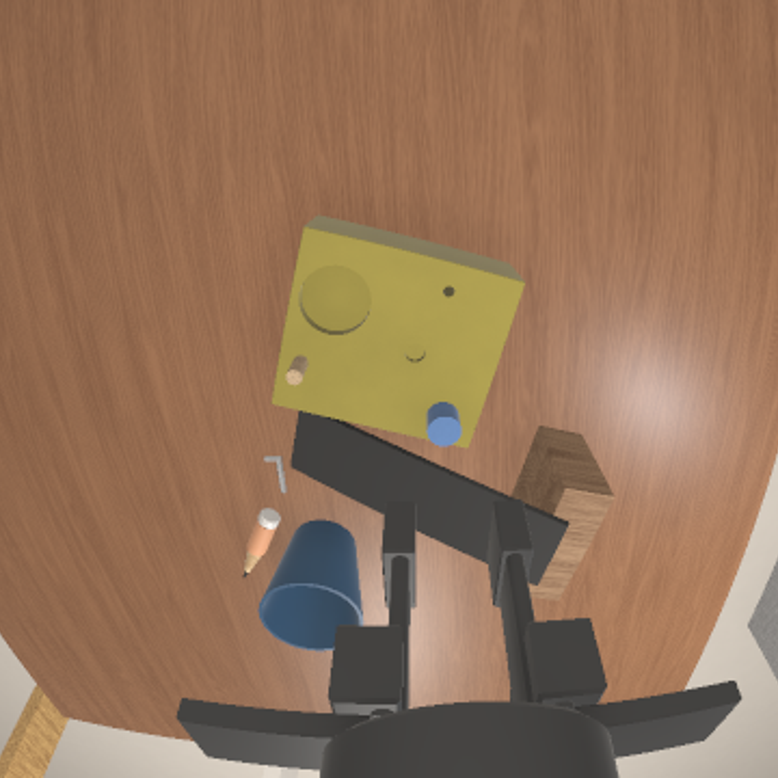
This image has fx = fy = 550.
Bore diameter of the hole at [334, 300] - 4.5 cm
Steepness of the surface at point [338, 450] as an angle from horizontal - 25 deg
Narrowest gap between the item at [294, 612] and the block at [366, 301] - 12.4 cm
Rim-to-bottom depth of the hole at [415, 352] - 0.5 cm
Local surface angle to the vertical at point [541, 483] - 0 deg
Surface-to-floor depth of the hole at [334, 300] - 0.8 cm
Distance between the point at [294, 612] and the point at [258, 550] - 6.6 cm
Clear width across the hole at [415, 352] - 1.3 cm
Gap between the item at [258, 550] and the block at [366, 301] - 13.2 cm
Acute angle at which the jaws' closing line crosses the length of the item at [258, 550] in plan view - 63 deg
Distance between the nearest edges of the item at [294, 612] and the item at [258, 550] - 1.6 cm
